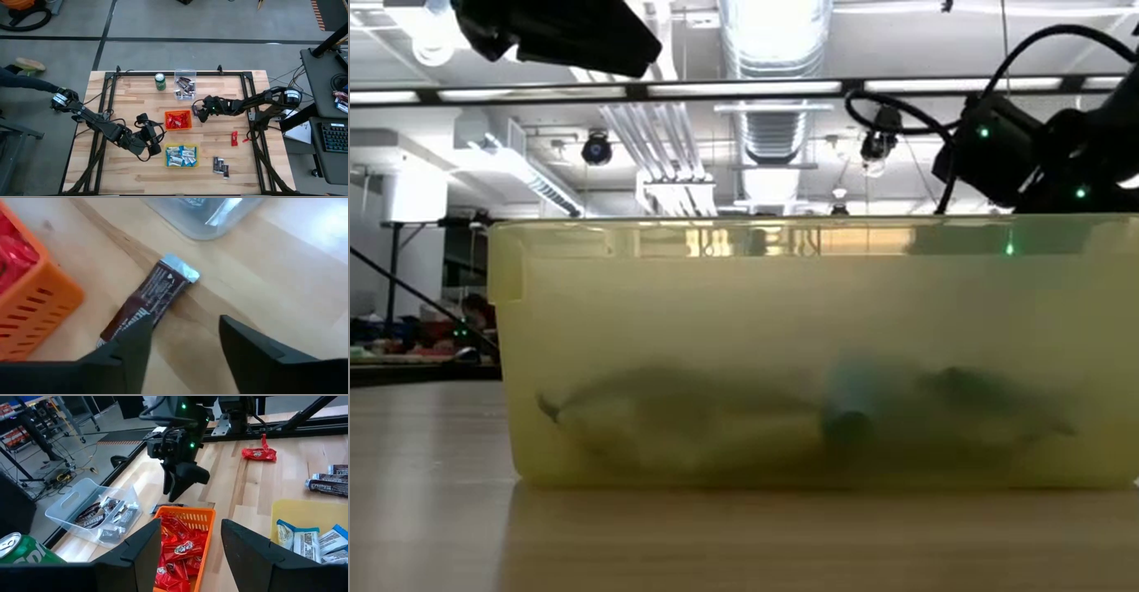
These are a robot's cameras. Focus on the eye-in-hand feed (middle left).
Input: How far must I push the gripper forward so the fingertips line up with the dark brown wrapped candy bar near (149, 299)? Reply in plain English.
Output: Moving straight along its axis, the tool tip reaches the level of the dark brown wrapped candy bar near (149, 299) after 2.6 centimetres.
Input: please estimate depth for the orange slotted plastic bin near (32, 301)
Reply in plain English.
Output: The orange slotted plastic bin near (32, 301) lies at roughly 10.2 centimetres from the camera.
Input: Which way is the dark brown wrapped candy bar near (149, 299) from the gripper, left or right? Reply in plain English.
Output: The dark brown wrapped candy bar near (149, 299) is positioned to the gripper's left.
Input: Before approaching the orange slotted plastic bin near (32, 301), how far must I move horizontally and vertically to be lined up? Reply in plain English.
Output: Getting the TCP in line with the orange slotted plastic bin near (32, 301) takes 9.2 centimetres to the left and 1.6 centimetres up.
